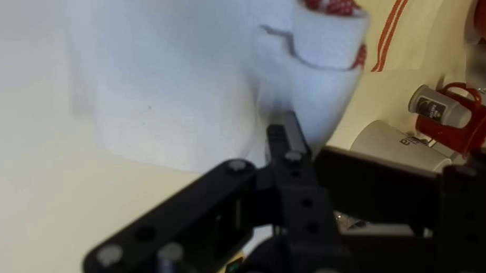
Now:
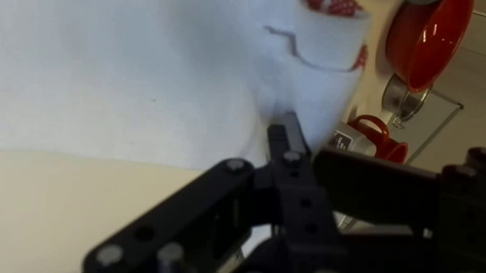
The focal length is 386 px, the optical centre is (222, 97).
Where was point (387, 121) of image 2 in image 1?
[476, 87]
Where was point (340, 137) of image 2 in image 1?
[434, 104]
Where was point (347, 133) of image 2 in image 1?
[440, 100]
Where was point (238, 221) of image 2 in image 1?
on the gripper
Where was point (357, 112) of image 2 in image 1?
[444, 81]
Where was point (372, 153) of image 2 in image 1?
[467, 119]
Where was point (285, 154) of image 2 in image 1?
on the gripper
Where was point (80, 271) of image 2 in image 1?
on the gripper
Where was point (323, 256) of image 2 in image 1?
on the gripper
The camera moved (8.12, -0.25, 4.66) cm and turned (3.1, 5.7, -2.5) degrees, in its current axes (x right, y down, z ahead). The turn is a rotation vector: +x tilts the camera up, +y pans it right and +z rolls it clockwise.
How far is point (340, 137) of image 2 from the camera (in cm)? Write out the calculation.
Match in image 1: (434, 104)
Lens distortion: small
Corrected for the turn = (434, 104) rotated by (-3.1, -5.7, 2.5) degrees = (386, 132)
Disparity in x = 386 - 340 = 46 px
Pixels from centre = 386 - 222 = 164 px
Depth = (focal length * move right - pixels from centre * move ahead) / disparity = (386 * 8.12 - 164 * 4.66) / 46 = (3134.32 - 764.24) / 46 = 2370.08 / 46 = 51.5 cm
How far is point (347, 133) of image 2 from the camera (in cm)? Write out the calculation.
Match in image 1: (440, 100)
Lens distortion: small
Corrected for the turn = (440, 100) rotated by (-3.1, -5.7, 2.5) degrees = (392, 129)
Disparity in x = 392 - 347 = 45 px
Pixels from centre = 392 - 222 = 170 px
Depth = (focal length * move right - pixels from centre * move ahead) / disparity = (386 * 8.12 - 170 * 4.66) / 45 = (3134.32 - 792.2) / 45 = 2342.12 / 45 = 52.0 cm
